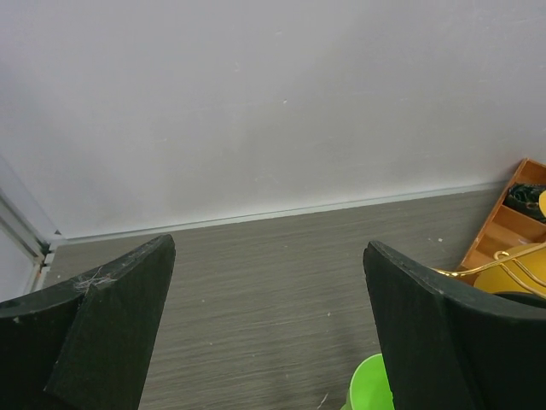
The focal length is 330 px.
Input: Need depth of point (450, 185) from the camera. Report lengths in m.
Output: 0.712 m from the camera.
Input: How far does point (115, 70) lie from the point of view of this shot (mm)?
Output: Somewhere near 436 mm.
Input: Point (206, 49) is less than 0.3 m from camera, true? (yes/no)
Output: no
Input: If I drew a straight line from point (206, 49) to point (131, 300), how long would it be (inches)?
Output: roughly 16.1 in
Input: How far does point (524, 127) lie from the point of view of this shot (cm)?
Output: About 62.5 cm.
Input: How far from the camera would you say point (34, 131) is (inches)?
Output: It's roughly 18.8 in from the lens.
